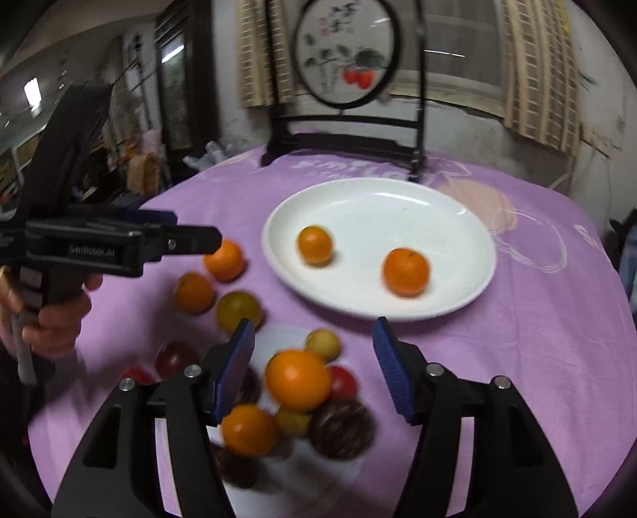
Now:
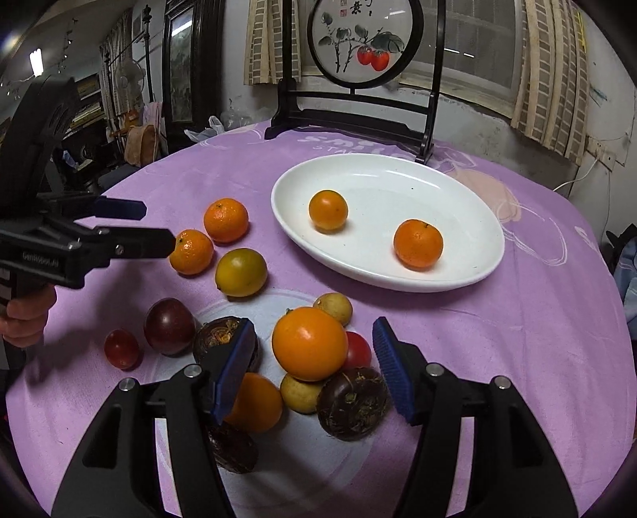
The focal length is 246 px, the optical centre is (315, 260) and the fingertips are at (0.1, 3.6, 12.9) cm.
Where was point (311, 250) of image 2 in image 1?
[300, 289]
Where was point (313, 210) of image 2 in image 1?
[301, 246]
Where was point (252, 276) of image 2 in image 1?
[249, 314]
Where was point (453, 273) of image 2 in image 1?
[443, 296]
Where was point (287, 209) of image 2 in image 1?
[279, 245]
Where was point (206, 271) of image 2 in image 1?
[208, 312]
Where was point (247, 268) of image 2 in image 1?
[243, 310]
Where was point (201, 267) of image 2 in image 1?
[203, 308]
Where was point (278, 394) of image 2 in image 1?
[273, 422]
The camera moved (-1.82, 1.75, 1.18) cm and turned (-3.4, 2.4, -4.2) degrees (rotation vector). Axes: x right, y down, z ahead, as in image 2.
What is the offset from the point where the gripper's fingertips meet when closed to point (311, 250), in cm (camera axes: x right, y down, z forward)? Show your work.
Match in image 1: (300, 289)
Lens distortion: small
Corrected for the turn = (300, 289) rotated by (3.4, -2.4, 4.2) degrees = (288, 273)
Shift in x = 288 - 311 = -23 px
Pixels from centre = 288 - 315 = -27 px
Depth = (focal length * move right - pixels from centre * move ahead) / shift = (246 * (-1.82) - (-27) * 1.18) / (-23) = (-447.72 - (-31.86)) / (-23) = -415.86 / (-23) = 18.1 cm
Right of the camera = (x - centre x) * depth / focal length = (311 - 315) * 18.1 / 246 = -0.3 cm
Down from the camera = (y - centre y) * depth / focal length = (250 - 260) * 18.1 / 246 = -0.7 cm
Offset = (right, down, depth) - fingertips = (-0.3, -0.7, 18.1) - (0.1, 3.6, 12.9) = (-0.4, -4.3, 5.2) cm
Would the fingertips close on that exact spot? no
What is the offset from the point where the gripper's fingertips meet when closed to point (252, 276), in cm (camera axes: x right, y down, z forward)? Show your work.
Match in image 1: (249, 314)
Lens distortion: too large to triangulate
Estimated depth ~ 17.5 cm
Right of the camera = (x - centre x) * depth / focal length = (252 - 315) * 17.5 / 246 = -4.5 cm
Down from the camera = (y - centre y) * depth / focal length = (276 - 260) * 17.5 / 246 = 1.1 cm
Offset = (right, down, depth) - fingertips = (-4.5, 1.1, 17.5) - (0.1, 3.6, 12.9) = (-4.6, -2.5, 4.6) cm
Would the fingertips close on that exact spot? no
